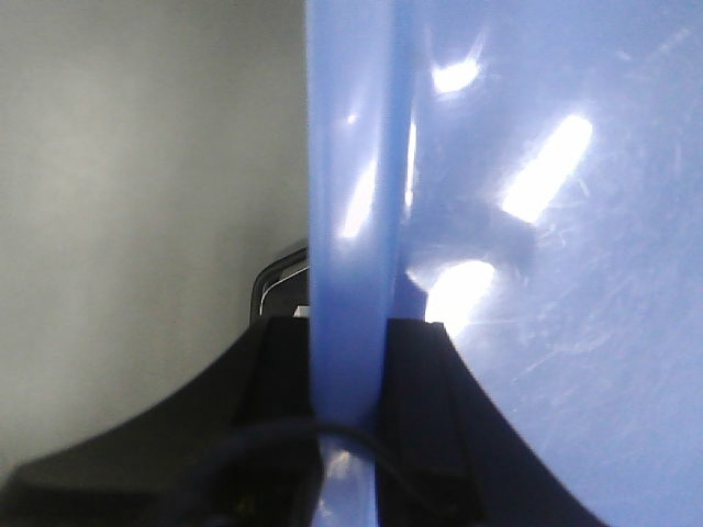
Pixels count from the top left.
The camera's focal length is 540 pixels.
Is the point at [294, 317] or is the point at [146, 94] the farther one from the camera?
The point at [146, 94].
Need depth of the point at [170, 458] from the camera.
~6.3 cm.
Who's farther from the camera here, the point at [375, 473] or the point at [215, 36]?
The point at [215, 36].
